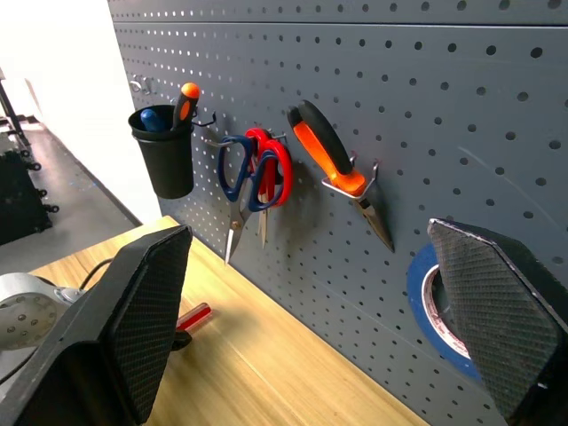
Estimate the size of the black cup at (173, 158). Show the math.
Actual span ≈ 13.1 cm
Edges: (153, 105), (187, 194)
Apparent span = √((187 − 153)² + (194 − 105)²) = 95 px
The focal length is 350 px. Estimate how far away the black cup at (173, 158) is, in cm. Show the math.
Depth = focal length × actual span / apparent span = 350 × 13.1 / 95 = 48.3 cm
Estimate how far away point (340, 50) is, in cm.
28.4
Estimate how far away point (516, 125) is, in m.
0.21
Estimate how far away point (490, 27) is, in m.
0.20
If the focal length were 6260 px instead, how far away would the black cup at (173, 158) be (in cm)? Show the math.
Depth = focal length × actual span / apparent span = 6260 × 13.1 / 95 = 863.2 cm
